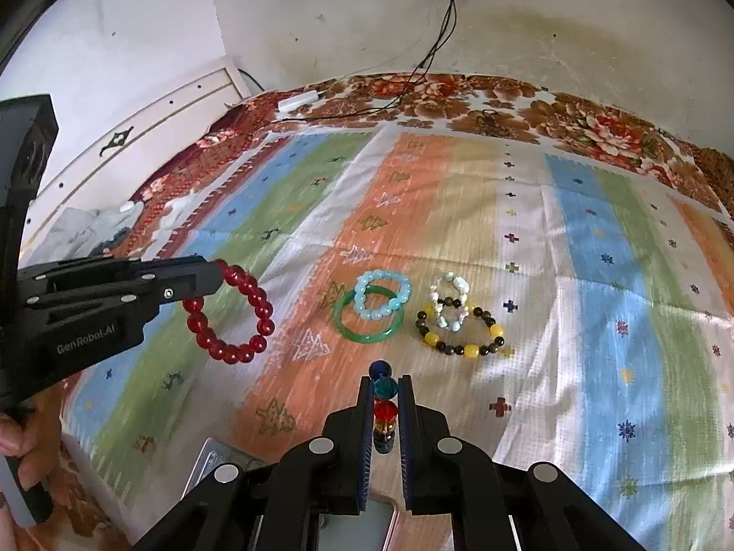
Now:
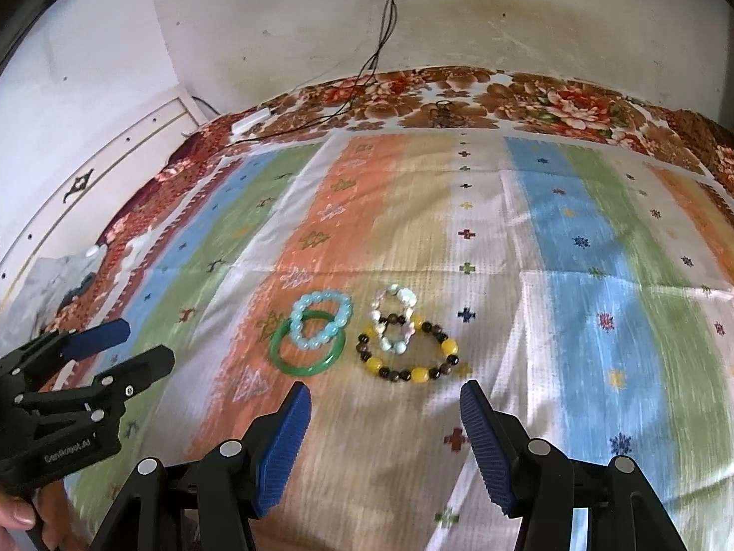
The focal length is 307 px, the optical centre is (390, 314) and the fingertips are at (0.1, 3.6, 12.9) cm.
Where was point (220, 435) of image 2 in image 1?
[277, 391]
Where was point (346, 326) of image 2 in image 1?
[406, 303]
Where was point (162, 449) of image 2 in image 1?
[209, 401]
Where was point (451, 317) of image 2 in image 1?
[498, 307]
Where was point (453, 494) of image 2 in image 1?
[496, 452]
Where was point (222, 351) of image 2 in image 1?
[282, 313]
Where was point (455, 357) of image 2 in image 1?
[501, 339]
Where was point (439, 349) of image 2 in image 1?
[488, 331]
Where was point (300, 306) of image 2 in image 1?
[363, 280]
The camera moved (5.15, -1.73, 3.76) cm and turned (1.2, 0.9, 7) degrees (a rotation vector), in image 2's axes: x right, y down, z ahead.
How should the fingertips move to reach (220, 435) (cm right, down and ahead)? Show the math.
In image 1: (277, 391)
Lens distortion: too large to triangulate
Estimated depth ≈ 23.0 cm
Right of the camera ≈ -15.3 cm
Down from the camera ≈ 10.8 cm
From the fingertips = (right, down, depth) - fingertips = (-15.3, 10.8, 23.0) - (0.1, 3.6, 12.9) = (-15.4, 7.2, 10.1) cm
Between the fingers? no
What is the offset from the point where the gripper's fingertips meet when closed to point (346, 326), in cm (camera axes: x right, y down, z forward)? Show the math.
In image 1: (406, 303)
Lens distortion: small
Without the rotation = (406, 303) rotated by (-1.2, -0.9, -7) degrees = (400, 308)
Parallax in x = 400 - 346 = 54 px
Pixels from centre = 400 - 390 = 10 px
Depth = (focal length * move right - pixels from centre * move ahead) / parallax = (307 * 5.15 - 10 * 3.76) / 54 = (1581.05 - 37.6) / 54 = 1543.45 / 54 = 28.6 cm
Right of the camera = (x - centre x) * depth / focal length = (346 - 390) * 28.6 / 307 = -4.1 cm
Down from the camera = (y - centre y) * depth / focal length = (326 - 314) * 28.6 / 307 = 1.1 cm
From the fingertips = (right, down, depth) - fingertips = (-4.1, 1.1, 28.6) - (0.1, 3.6, 12.9) = (-4.2, -2.5, 15.7) cm
Between the fingers? no
